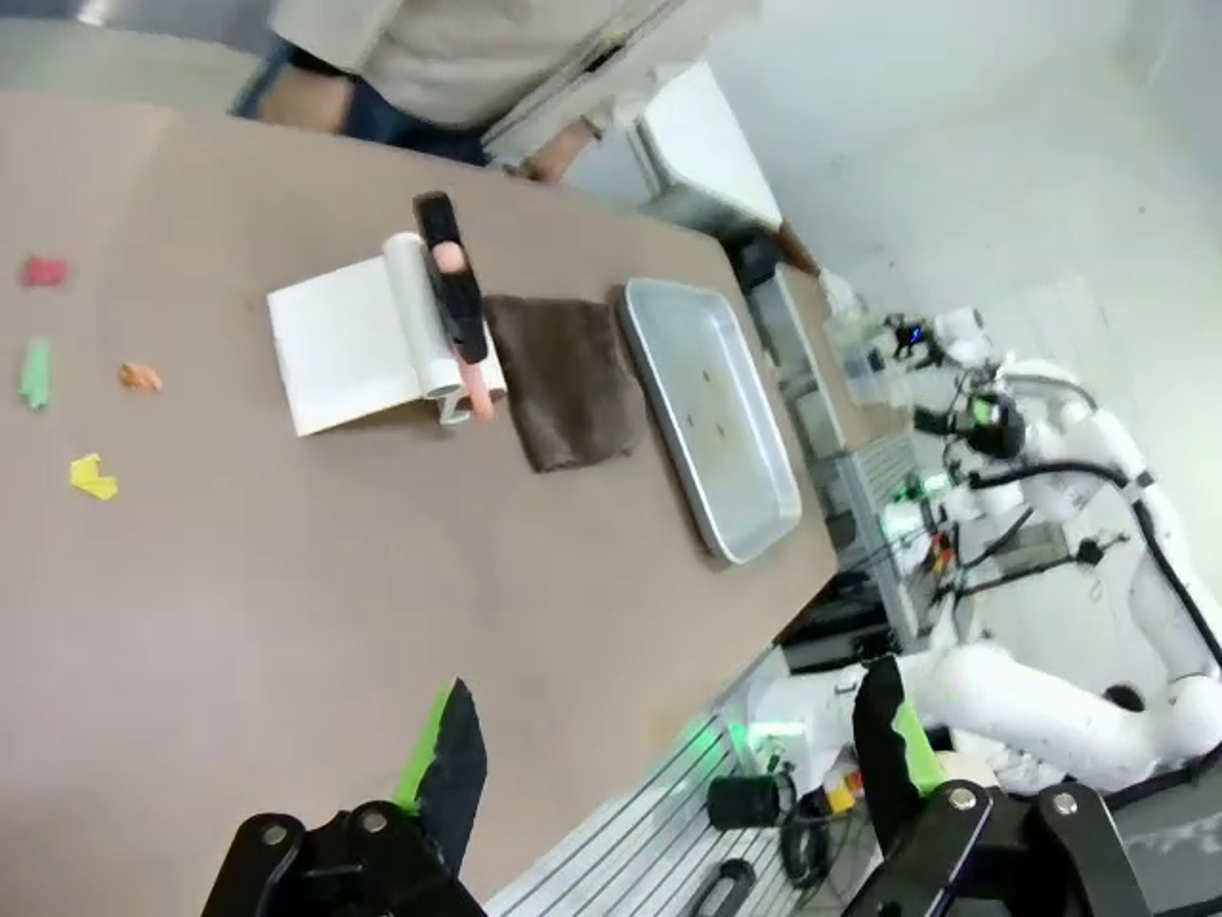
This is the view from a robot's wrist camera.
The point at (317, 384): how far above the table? It's 1.9 cm up.
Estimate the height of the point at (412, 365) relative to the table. Its height is 6.8 cm.
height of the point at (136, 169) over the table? Its height is 0.0 cm.
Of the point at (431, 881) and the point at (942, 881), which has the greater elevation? The point at (942, 881) is higher.
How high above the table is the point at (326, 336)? Its height is 2.9 cm.
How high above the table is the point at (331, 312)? Its height is 3.4 cm.
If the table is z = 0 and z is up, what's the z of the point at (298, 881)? It's 28.2 cm up.
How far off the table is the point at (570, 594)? Its height is 0.0 cm.
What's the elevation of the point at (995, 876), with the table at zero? Its height is 36.2 cm.
